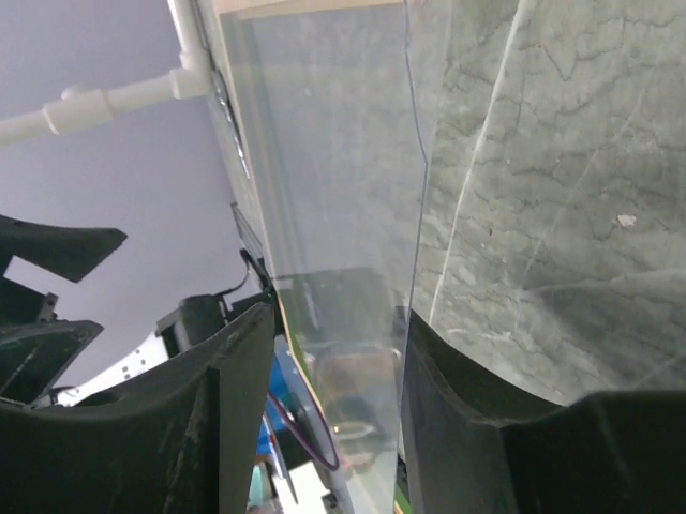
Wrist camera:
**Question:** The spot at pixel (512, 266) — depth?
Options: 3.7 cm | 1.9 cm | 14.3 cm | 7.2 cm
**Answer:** 14.3 cm

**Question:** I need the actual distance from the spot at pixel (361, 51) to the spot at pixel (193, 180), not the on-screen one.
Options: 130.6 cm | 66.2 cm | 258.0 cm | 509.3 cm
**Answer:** 66.2 cm

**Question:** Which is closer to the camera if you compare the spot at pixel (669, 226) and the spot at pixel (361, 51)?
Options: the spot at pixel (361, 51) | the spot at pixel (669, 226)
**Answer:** the spot at pixel (669, 226)

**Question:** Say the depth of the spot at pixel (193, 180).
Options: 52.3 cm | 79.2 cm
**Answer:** 79.2 cm

